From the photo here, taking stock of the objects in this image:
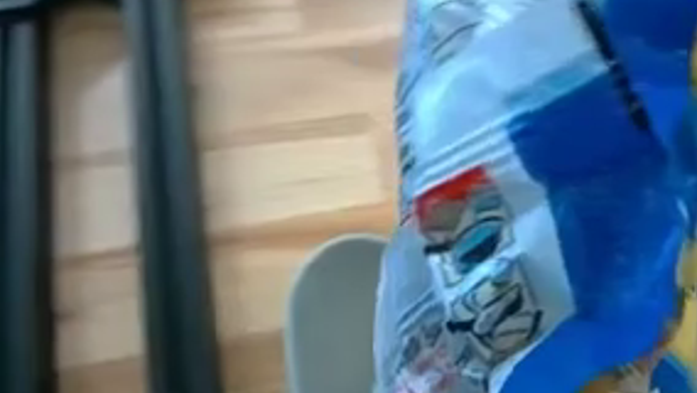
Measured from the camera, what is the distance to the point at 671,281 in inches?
2.85

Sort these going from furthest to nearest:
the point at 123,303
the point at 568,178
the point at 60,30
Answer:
the point at 60,30 → the point at 123,303 → the point at 568,178

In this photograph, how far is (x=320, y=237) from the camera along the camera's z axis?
31.1 cm

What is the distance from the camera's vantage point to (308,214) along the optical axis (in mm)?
316

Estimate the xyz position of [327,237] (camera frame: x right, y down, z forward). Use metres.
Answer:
(-0.007, 0.016, 0.311)

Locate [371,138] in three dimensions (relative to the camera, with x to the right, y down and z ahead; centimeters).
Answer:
(1.1, -2.3, 33.1)

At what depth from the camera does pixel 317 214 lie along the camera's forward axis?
315mm

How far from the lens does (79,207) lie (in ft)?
1.068

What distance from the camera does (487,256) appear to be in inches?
3.14

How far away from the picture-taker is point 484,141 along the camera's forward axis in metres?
0.082

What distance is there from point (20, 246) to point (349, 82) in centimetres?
13.9

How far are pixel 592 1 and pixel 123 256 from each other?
26.0 centimetres

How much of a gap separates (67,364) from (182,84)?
11.4 centimetres

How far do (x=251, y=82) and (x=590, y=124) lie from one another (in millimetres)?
283

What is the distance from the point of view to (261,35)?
36.2 cm

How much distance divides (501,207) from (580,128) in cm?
1.1

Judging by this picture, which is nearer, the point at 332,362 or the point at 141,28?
the point at 332,362

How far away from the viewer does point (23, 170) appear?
1.038ft

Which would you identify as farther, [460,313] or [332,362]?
[332,362]

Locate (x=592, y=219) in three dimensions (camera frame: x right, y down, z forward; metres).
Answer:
(0.024, 0.002, 0.074)

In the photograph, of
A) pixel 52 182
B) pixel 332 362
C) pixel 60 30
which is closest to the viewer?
pixel 332 362

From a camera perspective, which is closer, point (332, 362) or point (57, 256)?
point (332, 362)
